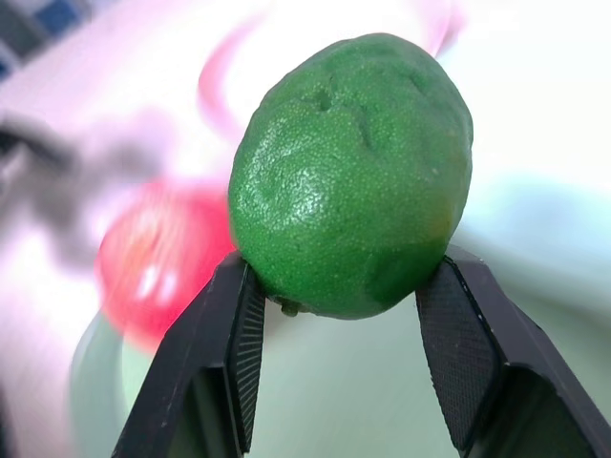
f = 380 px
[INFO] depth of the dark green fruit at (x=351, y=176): 0.069 meters
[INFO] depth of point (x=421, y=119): 0.074 meters
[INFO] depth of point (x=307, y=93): 0.078 meters
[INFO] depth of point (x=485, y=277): 0.073 meters
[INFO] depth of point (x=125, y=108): 0.355 meters
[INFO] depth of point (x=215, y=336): 0.064 meters
